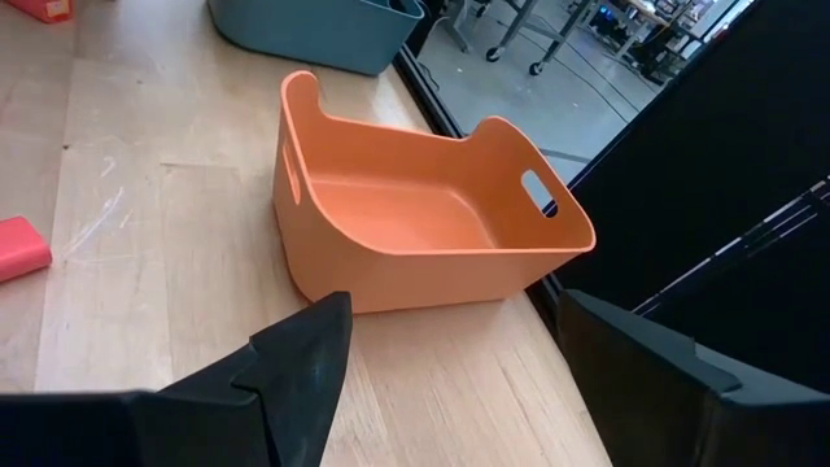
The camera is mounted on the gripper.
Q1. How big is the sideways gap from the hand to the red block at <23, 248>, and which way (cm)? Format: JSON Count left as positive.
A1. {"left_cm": 18.2}

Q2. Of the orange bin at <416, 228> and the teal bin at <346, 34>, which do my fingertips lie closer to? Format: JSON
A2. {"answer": "orange bin"}

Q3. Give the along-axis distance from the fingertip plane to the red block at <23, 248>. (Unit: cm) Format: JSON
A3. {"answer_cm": 7.1}

